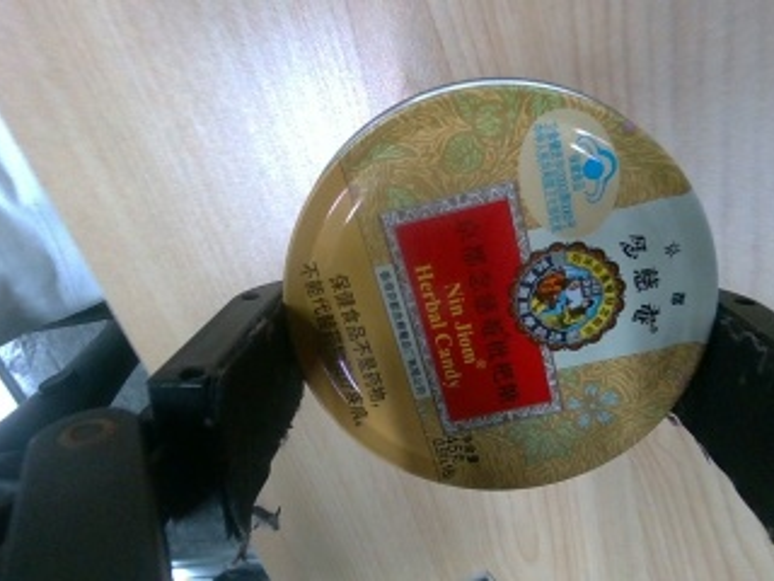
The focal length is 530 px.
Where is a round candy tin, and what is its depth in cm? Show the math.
Position in the image: (501, 265)
Opposite edges: (313, 191), (687, 378)
Size in the image = √((687 - 313)² + (378 - 191)²) = 418 px
Real size ≈ 6.6 cm
Depth = focal length × real size / size in the image = 530 × 6.6 / 418 = 8.4 cm
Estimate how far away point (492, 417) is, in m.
0.087
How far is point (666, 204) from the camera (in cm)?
7.6
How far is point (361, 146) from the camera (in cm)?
7.5
